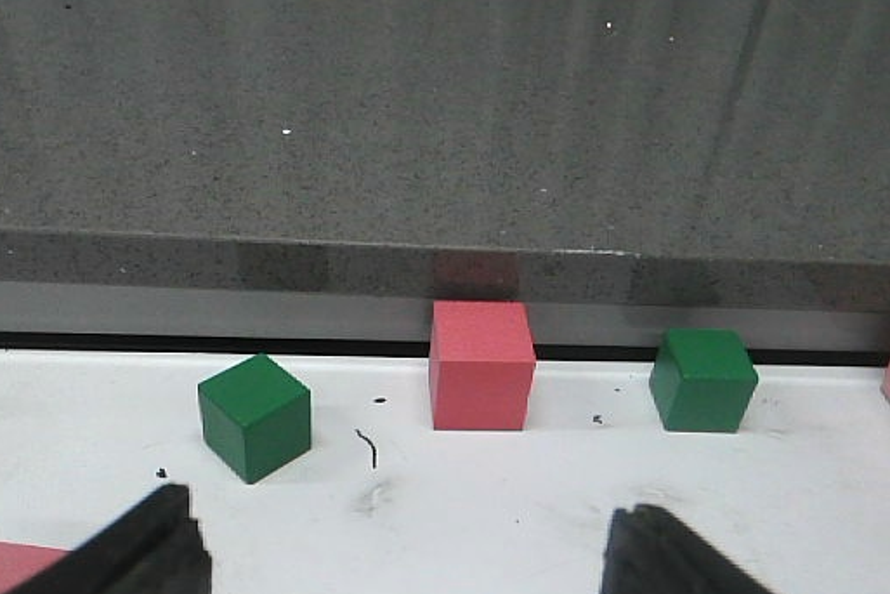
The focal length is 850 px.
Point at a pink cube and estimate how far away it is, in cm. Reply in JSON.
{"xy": [483, 353], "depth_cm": 51.4}
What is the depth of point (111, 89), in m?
0.68
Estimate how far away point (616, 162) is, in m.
0.64
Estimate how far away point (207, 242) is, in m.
0.53
